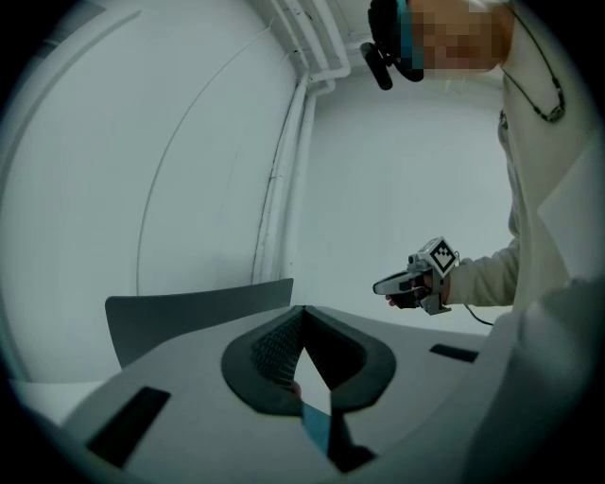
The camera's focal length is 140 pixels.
### What's the camera's distance to point (x=328, y=136) (mm)?
1156 millimeters

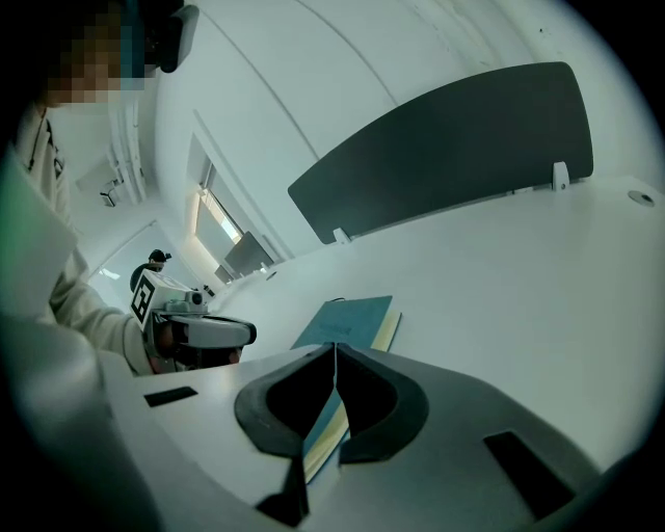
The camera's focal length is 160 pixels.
### What's the camera's distance to the notebook near (x=348, y=320) (mm)?
199 millimeters

